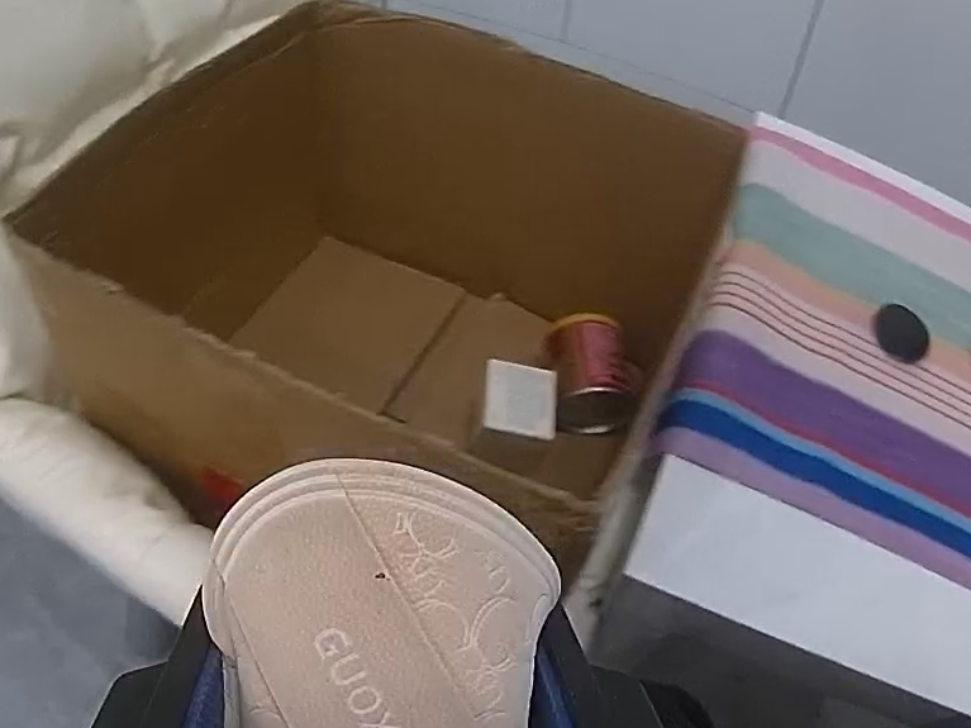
Q1. From the middle of the image, which direction, right or left, should a sideways sweep go so that it meets the cardboard box at (288,261) on its way to the border?
[A] right [B] left
A1. B

Q2. If you had to point to where the striped cloth at (788,398) isn't, would you point left or right of centre?
[A] left [B] right
A2. A

